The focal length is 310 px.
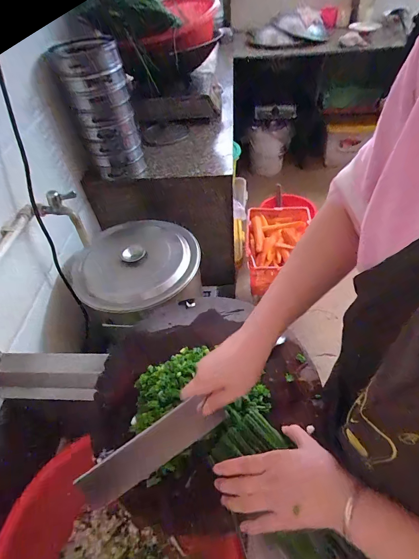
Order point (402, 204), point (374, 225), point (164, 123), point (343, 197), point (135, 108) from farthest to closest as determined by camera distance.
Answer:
point (164, 123) > point (135, 108) > point (343, 197) > point (374, 225) > point (402, 204)

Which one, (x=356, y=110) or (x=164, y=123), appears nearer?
(x=164, y=123)

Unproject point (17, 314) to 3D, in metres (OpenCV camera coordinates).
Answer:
(-0.482, 0.088, 0.780)

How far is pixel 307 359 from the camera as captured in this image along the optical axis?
1.628 feet

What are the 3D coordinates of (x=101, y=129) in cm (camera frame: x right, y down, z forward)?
(-29.9, -41.6, 85.9)

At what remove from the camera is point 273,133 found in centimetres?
225.4

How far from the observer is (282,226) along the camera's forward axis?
1.29 meters

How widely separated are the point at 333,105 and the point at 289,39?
43.3cm

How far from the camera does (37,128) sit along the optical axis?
768mm

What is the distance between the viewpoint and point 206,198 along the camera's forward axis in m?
1.08

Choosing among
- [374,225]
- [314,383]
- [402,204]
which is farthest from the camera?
[314,383]

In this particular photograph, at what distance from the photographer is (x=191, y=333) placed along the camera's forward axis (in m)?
0.56

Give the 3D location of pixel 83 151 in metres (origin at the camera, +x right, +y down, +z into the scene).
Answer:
(-0.355, -0.362, 0.873)

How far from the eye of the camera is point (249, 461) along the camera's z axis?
38.2 centimetres

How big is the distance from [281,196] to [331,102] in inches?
26.93

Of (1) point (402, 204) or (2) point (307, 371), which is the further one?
(2) point (307, 371)

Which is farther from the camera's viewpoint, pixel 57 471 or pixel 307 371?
pixel 57 471

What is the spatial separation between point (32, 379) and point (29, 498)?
0.21m

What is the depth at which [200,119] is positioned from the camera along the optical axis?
1.20 m

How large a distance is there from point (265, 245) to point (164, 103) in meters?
0.63

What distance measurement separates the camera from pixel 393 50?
1819mm

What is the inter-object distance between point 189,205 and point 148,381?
0.72 m

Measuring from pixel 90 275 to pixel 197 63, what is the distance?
1.06m
